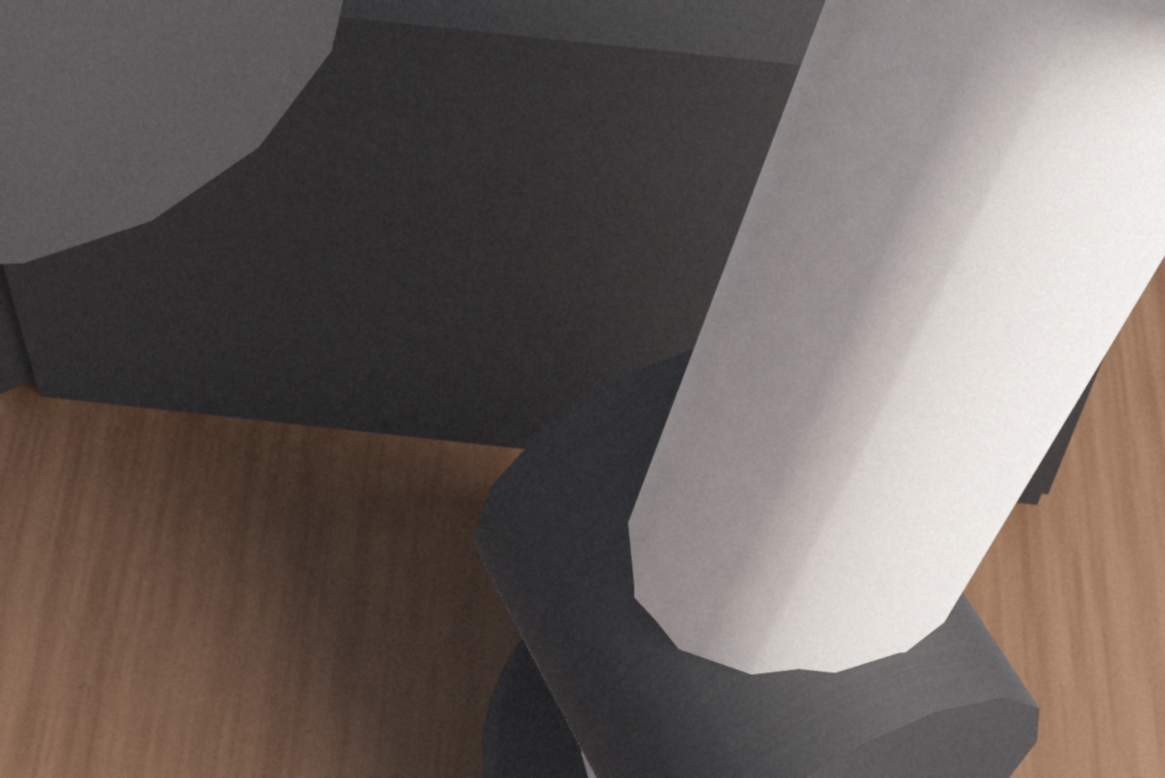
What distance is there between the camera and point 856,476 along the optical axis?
43.7cm

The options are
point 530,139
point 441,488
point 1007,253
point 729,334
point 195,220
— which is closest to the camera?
point 1007,253

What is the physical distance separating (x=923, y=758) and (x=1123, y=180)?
0.591 feet

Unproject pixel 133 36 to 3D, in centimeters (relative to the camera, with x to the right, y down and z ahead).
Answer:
(-6.9, -5.4, 34.2)

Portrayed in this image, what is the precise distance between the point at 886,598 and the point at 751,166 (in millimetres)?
149

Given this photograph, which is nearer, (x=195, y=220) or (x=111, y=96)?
(x=111, y=96)

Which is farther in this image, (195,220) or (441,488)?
(441,488)

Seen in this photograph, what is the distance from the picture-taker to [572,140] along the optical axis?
0.575 m

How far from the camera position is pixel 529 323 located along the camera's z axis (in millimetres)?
642

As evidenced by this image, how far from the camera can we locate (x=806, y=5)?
0.556 meters

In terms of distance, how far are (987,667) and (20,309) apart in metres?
0.315

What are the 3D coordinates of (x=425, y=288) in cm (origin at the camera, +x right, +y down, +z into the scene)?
(-4.5, -2.9, 63.4)

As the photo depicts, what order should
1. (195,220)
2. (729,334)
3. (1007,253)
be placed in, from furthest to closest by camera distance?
(195,220)
(729,334)
(1007,253)

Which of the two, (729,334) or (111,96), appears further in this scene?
(729,334)

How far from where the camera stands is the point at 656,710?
504mm

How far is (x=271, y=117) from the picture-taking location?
370 millimetres

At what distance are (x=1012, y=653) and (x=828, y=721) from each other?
195mm

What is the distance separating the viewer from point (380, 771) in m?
0.634

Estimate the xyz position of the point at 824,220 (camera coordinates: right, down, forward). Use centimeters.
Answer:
(4.4, -3.1, 40.4)

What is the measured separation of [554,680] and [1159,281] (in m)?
0.308

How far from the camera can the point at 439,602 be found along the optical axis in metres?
0.665

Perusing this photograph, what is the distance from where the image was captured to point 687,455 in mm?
473

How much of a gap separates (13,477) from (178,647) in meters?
0.080
